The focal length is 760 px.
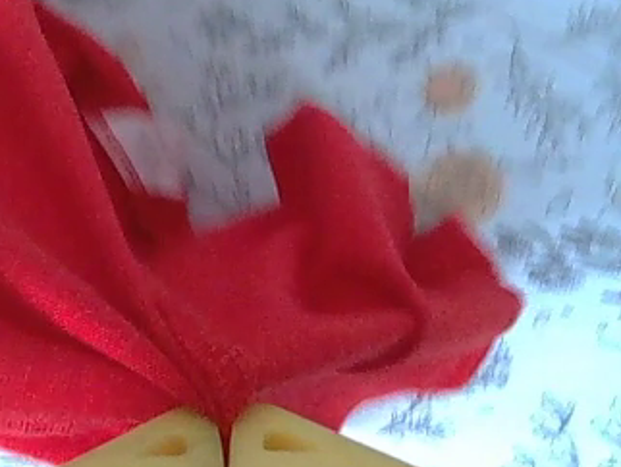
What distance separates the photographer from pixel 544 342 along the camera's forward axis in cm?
28.4

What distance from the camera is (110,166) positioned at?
28.9 cm

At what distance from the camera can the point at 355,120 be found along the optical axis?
29.4cm

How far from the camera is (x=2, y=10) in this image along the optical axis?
0.237 metres

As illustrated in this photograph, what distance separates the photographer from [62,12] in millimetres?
300

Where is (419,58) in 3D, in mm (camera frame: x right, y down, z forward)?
(42, -69, 298)

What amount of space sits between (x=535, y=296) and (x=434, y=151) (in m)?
0.063

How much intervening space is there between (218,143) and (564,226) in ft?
0.432

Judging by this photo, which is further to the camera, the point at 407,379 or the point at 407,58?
the point at 407,58

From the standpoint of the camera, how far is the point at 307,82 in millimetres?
296

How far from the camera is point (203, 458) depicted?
0.258 feet

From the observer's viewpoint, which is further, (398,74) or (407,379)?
(398,74)

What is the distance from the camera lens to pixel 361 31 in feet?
0.982

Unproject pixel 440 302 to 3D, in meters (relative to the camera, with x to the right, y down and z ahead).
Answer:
(0.041, 0.022, 0.256)

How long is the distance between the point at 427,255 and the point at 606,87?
0.096m

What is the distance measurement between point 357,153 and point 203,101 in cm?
6.5

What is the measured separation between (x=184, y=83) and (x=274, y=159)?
0.158 ft

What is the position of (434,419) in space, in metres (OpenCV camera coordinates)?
(0.043, 0.065, 0.280)

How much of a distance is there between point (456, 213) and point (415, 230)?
0.016 meters

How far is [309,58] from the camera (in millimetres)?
298

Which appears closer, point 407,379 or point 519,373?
point 407,379
